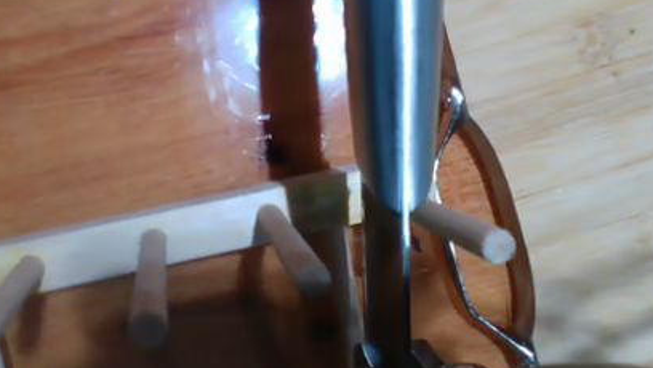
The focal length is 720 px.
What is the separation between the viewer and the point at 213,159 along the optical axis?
27.8cm

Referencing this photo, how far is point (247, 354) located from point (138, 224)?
0.226ft

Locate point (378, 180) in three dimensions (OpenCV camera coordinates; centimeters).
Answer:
(1.3, -0.1, 18.8)

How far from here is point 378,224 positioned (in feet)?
0.625

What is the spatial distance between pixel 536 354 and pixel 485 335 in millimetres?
21

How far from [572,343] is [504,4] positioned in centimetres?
13.0

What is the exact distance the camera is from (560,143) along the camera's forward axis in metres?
0.279

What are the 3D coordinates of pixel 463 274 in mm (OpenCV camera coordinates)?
(54, 36, 292)

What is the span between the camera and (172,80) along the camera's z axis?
0.275 metres

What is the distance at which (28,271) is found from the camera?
23.1 centimetres

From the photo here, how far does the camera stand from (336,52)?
0.927ft

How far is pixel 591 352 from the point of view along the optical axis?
0.284m

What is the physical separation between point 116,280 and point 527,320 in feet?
0.520

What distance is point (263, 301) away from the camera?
0.925 ft

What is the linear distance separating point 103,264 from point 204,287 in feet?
0.139

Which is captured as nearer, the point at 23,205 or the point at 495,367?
the point at 23,205

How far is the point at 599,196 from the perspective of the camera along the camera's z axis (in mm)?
281

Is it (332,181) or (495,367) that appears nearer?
(332,181)

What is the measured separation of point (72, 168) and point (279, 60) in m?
0.090

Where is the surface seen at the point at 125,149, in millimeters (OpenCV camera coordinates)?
(-77, -13, 273)
